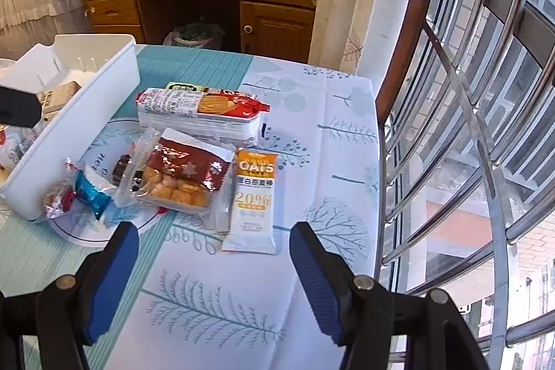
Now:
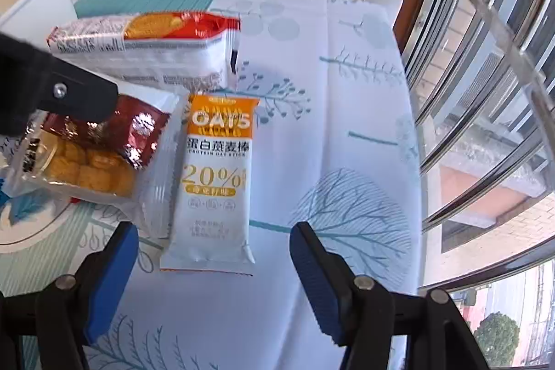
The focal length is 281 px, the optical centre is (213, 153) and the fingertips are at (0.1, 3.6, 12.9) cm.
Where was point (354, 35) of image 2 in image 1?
[344, 106]
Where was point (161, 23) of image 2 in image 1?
[221, 104]
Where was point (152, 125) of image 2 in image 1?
[220, 168]
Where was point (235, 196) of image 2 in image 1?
[265, 210]
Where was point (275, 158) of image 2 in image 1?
[287, 189]
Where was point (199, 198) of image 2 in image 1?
[245, 210]
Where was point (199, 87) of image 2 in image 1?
[241, 145]
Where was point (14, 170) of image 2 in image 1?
[121, 190]
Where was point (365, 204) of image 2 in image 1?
[340, 218]
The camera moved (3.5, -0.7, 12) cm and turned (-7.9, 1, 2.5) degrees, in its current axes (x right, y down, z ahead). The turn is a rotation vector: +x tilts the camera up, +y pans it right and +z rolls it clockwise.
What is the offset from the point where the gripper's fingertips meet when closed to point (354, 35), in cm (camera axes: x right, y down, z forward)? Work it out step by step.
Match in image 1: (344, 106)
Lens distortion: too large to triangulate
Estimated depth ≈ 23.9 cm
Right of the camera ≈ 14.2 cm
Down from the camera ≈ -11.9 cm
From the fingertips = (right, down, depth) - fingertips = (14.2, -11.9, 23.9) - (0.1, 3.6, 12.9) = (14.1, -15.5, 11.0) cm
Between the fingers? no
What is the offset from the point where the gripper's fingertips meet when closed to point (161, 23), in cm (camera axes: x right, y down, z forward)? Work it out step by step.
Match in image 1: (221, 104)
Lens distortion: too large to triangulate
Estimated depth ≈ 17.2 cm
Right of the camera ≈ -3.6 cm
Down from the camera ≈ -8.7 cm
From the fingertips = (right, down, depth) - fingertips = (-3.6, -8.7, 17.2) - (0.1, 3.6, 12.9) = (-3.7, -12.3, 4.3) cm
Between the fingers? no
